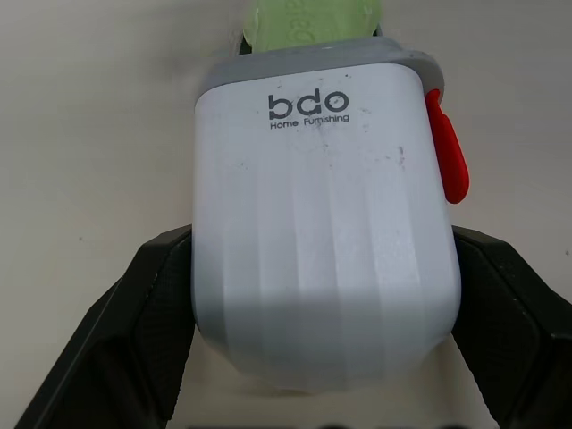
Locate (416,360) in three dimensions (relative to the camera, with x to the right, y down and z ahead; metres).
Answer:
(0.027, 0.031, 0.074)

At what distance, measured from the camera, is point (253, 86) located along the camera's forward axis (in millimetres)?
86

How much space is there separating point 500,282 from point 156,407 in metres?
0.070

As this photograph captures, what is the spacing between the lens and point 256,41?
0.115m

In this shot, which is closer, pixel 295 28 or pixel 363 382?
pixel 363 382

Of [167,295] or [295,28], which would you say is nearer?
[167,295]

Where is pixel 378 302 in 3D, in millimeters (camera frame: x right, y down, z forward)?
(17, 17, 67)

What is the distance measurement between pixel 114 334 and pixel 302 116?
2.32 inches

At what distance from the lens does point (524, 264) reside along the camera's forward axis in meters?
0.068

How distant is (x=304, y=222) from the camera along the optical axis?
0.072m

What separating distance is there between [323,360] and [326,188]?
0.036 meters

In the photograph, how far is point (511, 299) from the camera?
62 millimetres

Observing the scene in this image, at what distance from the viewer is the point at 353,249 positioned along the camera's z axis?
0.069m

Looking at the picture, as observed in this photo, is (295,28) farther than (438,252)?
Yes

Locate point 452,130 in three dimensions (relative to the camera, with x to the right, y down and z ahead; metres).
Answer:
(0.045, -0.023, 0.094)

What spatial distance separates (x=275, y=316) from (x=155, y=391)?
0.026 metres

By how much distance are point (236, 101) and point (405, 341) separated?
0.067 metres

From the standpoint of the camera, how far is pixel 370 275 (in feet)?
0.221

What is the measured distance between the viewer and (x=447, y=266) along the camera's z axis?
0.230 ft

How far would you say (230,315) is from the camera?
7.0cm

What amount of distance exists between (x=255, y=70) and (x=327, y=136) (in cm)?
2.8
